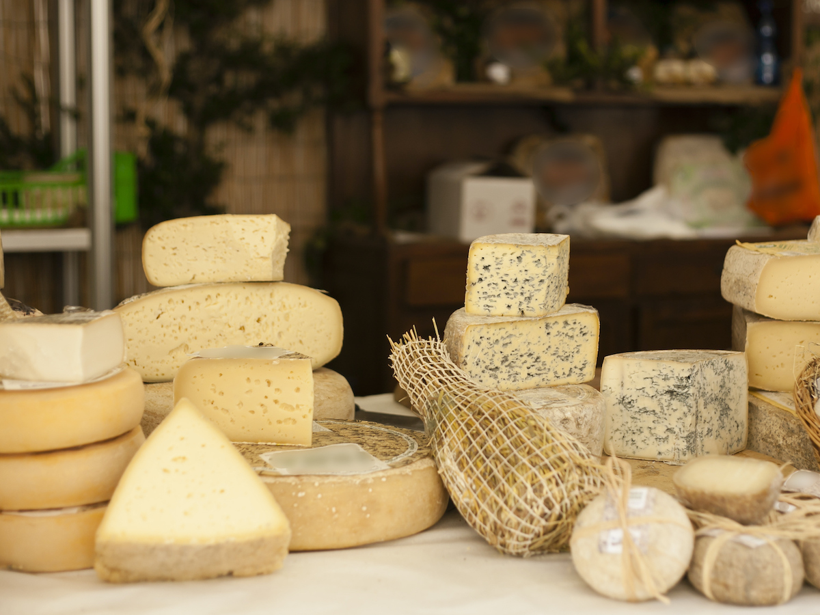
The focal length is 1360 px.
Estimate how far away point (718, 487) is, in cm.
123.3
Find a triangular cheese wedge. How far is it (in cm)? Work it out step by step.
Location: (189, 510)
Endpoints: (102, 520), (275, 500)
Size in the image = √((275 - 102)² + (520 - 500)²) = 174 px
Physical size ≈ 15.6 cm
Distance = focal length × physical size / size in the image = 1360 × 15.6 / 174 = 121.9 cm
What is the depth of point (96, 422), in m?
1.26
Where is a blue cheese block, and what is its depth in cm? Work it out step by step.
Location: (525, 348)
Endpoints: (447, 349), (597, 346)
Size in the image = √((597 - 447)² + (349 - 346)²) = 150 px
Physical size ≈ 16.5 cm
Distance = focal length × physical size / size in the image = 1360 × 16.5 / 150 = 149.6 cm
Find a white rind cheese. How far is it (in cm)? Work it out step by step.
Location: (226, 323)
Endpoints: (124, 329), (341, 315)
Size in the image = √((341 - 124)² + (329 - 315)²) = 217 px
Physical size ≈ 25.5 cm
Distance = focal length × physical size / size in the image = 1360 × 25.5 / 217 = 159.8 cm
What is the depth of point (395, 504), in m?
1.33
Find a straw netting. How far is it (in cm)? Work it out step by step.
Location: (497, 454)
Endpoints: (393, 342), (570, 534)
Size in the image = √((570 - 393)² + (534 - 342)²) = 261 px
Physical size ≈ 25.2 cm
Distance = focal length × physical size / size in the image = 1360 × 25.2 / 261 = 131.3 cm
